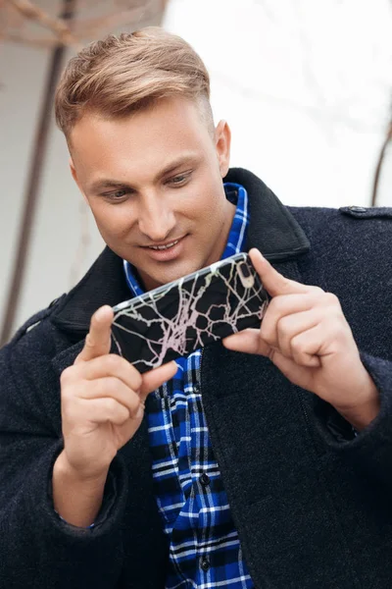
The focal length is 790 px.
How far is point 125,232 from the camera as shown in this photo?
1.67 m

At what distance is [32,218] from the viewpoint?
2975 millimetres

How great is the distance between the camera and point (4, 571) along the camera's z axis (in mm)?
1635

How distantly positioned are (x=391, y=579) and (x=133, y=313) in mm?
750

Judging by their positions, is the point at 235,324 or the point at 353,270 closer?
the point at 235,324

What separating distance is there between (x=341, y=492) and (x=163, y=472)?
41 cm

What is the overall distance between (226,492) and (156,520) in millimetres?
242

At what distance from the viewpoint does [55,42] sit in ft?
8.75

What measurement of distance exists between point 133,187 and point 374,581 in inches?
35.9

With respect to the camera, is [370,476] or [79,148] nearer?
[370,476]

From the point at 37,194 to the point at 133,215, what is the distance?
1.46 meters

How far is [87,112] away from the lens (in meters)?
1.65

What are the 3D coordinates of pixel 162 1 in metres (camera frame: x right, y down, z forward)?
(-0.13, -1.09, 2.94)

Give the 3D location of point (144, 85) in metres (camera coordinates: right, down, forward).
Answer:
(-0.10, -0.42, 1.59)

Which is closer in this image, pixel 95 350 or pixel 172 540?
pixel 95 350

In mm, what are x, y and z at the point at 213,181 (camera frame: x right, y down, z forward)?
(36, -239, 1662)

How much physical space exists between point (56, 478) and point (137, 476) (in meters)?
0.29

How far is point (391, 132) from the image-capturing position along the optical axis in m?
2.46

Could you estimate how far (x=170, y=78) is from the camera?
1642 mm

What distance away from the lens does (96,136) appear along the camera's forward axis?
1.62 metres

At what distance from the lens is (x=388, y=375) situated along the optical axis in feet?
4.30
